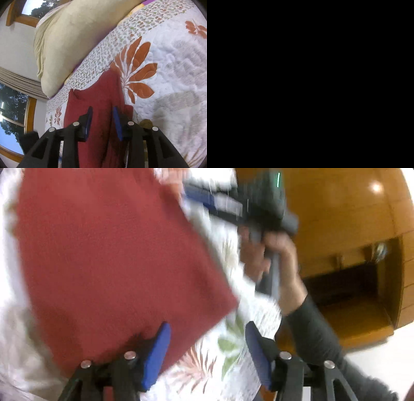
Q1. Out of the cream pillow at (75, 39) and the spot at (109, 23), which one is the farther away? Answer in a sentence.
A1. Between the spot at (109, 23) and the cream pillow at (75, 39), the one that lies farther from the camera is the cream pillow at (75, 39).

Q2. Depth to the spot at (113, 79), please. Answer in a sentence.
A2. The distance from the camera to the spot at (113, 79) is 18.5 cm.

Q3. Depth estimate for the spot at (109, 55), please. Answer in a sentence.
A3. The distance from the camera to the spot at (109, 55) comes out to 25.9 cm.

